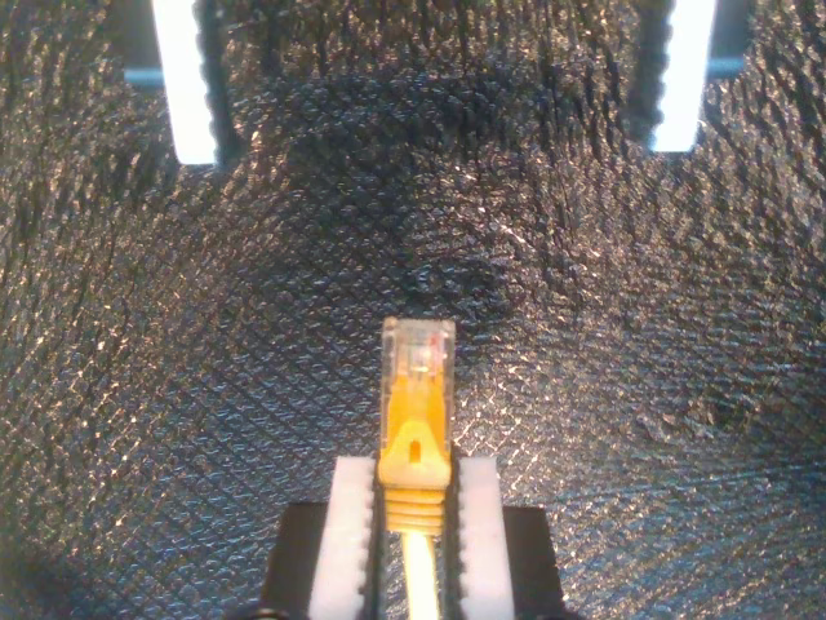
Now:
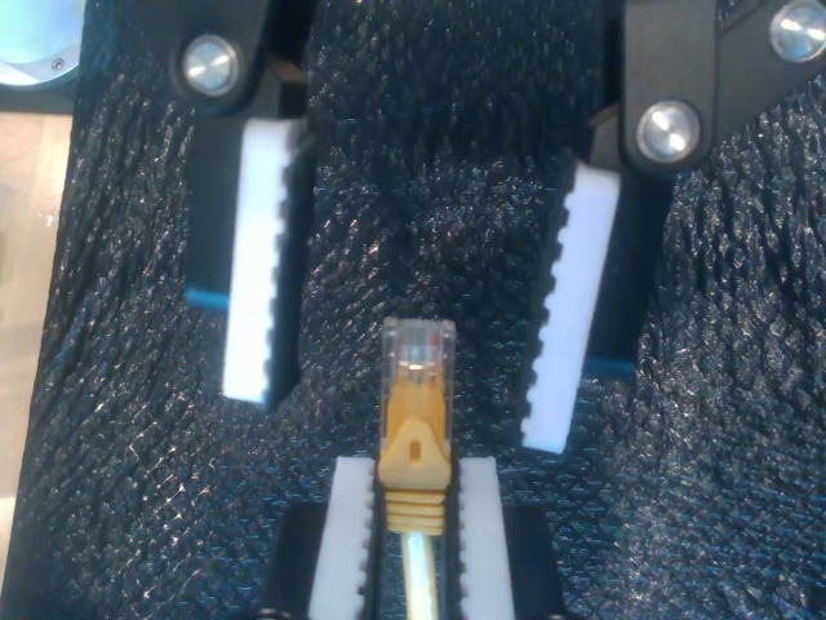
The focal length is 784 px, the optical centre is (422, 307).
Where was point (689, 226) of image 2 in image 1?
[583, 98]
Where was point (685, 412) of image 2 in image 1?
[596, 274]
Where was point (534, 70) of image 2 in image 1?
out of view
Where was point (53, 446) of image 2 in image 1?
out of view
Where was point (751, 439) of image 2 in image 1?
[655, 289]
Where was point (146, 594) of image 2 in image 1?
[119, 522]
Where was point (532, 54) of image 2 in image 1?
out of view
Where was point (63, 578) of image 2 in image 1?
[31, 521]
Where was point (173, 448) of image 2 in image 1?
[116, 383]
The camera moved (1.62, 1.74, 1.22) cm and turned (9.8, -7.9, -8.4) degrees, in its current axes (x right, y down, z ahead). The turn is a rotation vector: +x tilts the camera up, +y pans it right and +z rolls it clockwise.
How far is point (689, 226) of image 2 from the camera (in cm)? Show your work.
Match in image 1: (583, 98)
Lens distortion: small
Corrected for the turn = (583, 98) rotated by (-9.8, 7.9, 8.4) degrees = (713, 265)
Parallax in y = 265 - 226 = 39 px
Pixels from centre = 265 - 307 = -42 px
Depth = (focal length * move down - pixels from centre * move ahead) / parallax = (784 * 1.74 - (-42) * 1.22) / 39 = (1364.16 - (-51.24)) / 39 = 1415.4 / 39 = 36.3 cm
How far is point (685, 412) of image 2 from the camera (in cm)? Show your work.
Match in image 1: (596, 274)
Lens distortion: small
Corrected for the turn = (596, 274) rotated by (-9.8, 7.9, 8.4) degrees = (709, 445)
Parallax in y = 445 - 412 = 33 px
Pixels from centre = 445 - 307 = 138 px
Depth = (focal length * move down - pixels from centre * move ahead) / parallax = (784 * 1.74 - 138 * 1.22) / 33 = (1364.16 - 168.36) / 33 = 1195.8 / 33 = 36.2 cm
